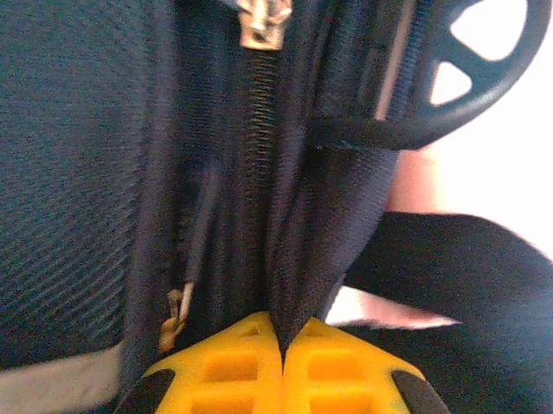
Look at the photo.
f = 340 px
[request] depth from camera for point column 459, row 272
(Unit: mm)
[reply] 102 mm
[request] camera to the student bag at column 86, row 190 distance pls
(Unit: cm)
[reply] 6.6 cm
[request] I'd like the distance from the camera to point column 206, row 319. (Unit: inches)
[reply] 3.3 in
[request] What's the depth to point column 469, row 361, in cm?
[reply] 10.5 cm
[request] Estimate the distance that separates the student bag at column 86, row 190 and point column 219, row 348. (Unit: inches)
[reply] 1.7 in
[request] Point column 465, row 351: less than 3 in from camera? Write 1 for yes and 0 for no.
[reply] 0
